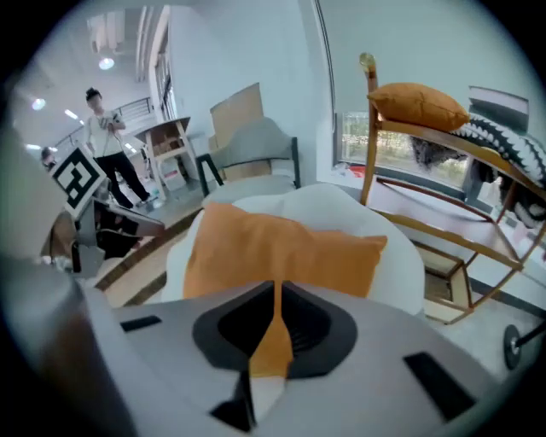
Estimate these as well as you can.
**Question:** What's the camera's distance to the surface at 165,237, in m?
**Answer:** 0.871

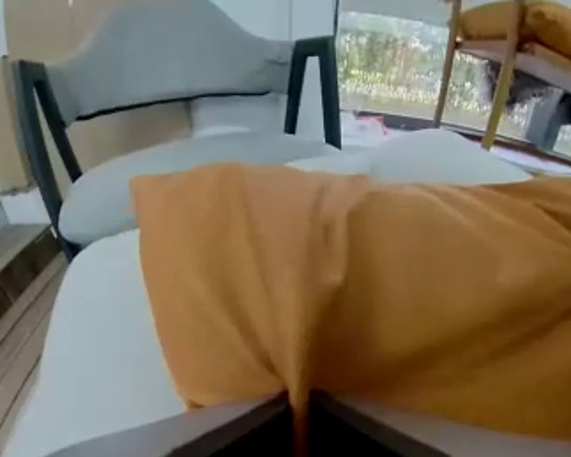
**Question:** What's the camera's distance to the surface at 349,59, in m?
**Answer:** 0.820

